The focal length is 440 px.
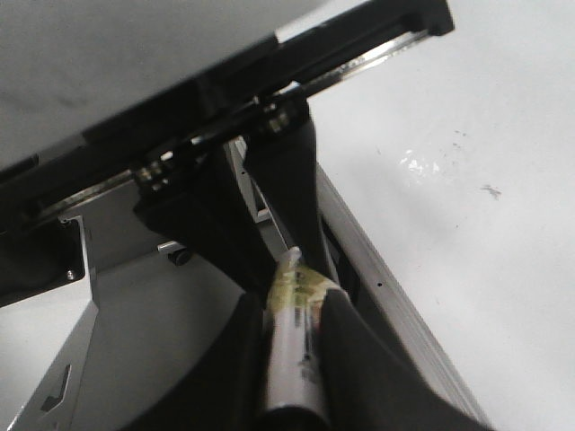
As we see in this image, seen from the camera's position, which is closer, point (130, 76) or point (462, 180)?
point (130, 76)

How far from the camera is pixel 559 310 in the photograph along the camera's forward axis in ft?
0.711

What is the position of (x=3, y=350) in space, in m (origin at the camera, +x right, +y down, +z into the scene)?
(-0.255, 0.128, 0.392)

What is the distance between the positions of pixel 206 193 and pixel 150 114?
0.030m

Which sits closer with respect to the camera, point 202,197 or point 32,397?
point 202,197

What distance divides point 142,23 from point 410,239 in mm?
244

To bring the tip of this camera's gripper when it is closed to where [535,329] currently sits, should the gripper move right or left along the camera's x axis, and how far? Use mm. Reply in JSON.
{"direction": "right", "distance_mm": 121}

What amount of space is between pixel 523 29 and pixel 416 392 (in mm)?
259

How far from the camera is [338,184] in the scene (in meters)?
0.333

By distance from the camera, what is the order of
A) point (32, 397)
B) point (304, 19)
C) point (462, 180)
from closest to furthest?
1. point (304, 19)
2. point (462, 180)
3. point (32, 397)

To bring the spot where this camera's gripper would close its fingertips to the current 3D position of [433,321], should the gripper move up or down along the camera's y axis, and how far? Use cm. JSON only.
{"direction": "down", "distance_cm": 3.5}

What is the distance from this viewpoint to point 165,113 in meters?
0.117

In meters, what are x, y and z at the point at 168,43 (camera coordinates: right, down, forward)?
(-0.019, -0.025, 0.068)

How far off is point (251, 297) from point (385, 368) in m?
0.041

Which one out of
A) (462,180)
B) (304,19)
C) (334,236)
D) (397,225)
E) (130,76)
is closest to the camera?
(130,76)

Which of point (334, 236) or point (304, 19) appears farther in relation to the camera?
point (334, 236)

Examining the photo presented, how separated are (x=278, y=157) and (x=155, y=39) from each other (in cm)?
7.6

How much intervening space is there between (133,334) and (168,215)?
3.804ft

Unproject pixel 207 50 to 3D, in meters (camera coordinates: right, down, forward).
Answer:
(-0.014, -0.026, 0.073)

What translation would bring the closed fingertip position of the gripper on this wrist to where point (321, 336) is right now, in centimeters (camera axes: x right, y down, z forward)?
(0.6, -0.3, -2.0)

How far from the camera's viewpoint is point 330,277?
16.4cm

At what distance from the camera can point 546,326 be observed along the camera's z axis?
0.219 m

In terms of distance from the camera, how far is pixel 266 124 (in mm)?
127

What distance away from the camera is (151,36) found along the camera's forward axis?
6.5 centimetres

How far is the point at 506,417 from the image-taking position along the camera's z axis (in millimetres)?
223

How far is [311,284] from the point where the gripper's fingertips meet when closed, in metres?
0.012

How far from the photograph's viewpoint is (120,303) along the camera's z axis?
1.240 m
